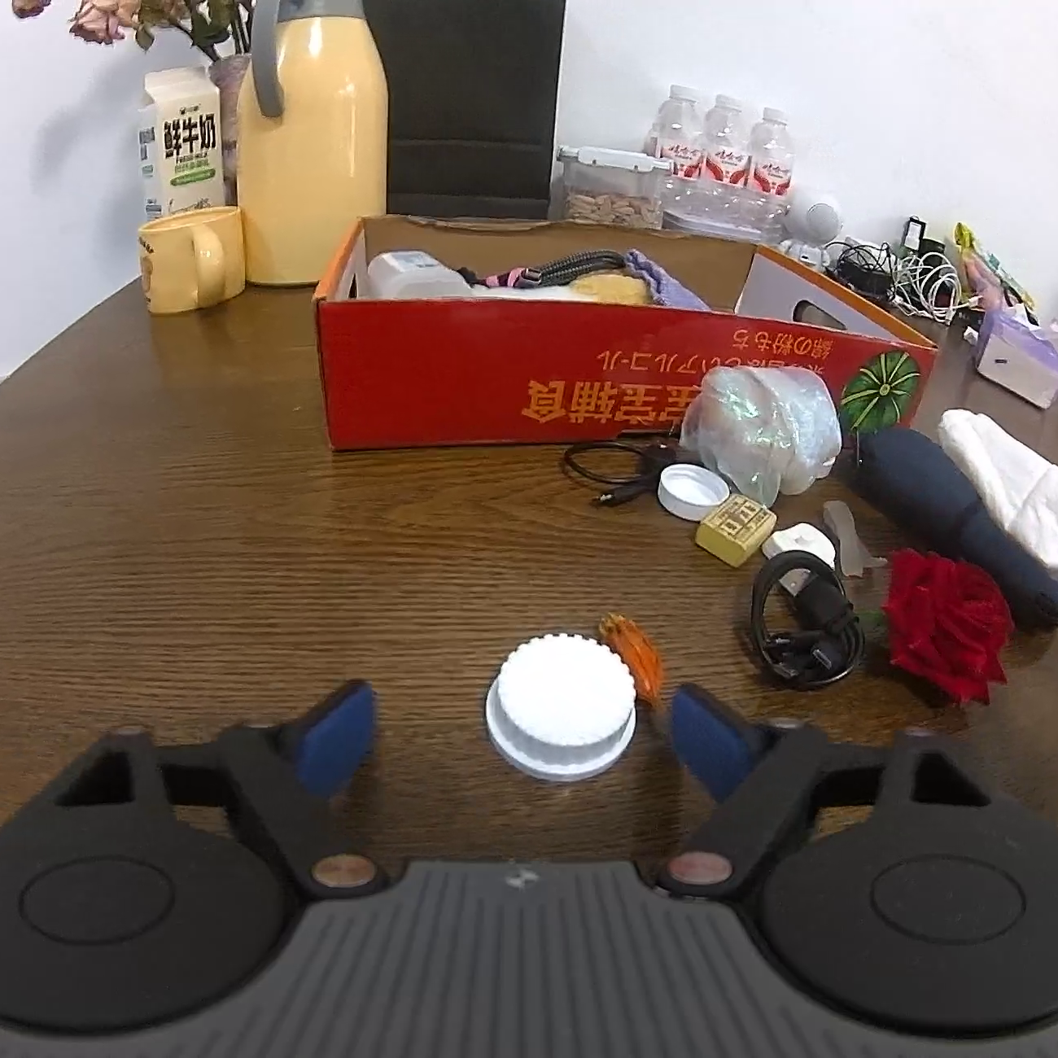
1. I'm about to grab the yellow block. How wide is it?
Close to 2.4 centimeters.
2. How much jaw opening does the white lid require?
roughly 2.7 centimeters
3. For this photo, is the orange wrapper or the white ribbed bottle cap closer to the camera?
I'd say the white ribbed bottle cap.
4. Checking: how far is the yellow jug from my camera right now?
The depth is 40.1 centimeters.
